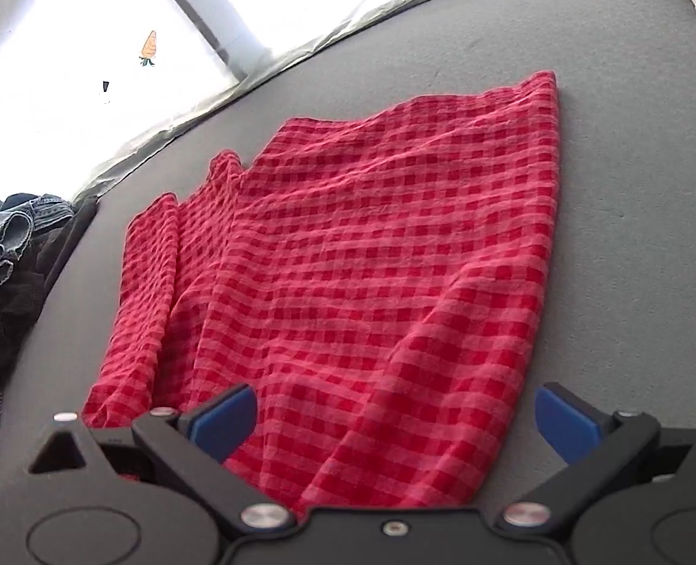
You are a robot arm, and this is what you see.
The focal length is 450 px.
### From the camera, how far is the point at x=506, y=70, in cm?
approx. 33.7cm

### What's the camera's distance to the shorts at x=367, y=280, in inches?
approx. 11.0in

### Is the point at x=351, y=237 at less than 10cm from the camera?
nope

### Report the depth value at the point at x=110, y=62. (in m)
approx. 0.599m

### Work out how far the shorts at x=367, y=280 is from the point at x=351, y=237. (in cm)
approx. 4.2cm

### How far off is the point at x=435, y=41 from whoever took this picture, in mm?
approx. 429mm

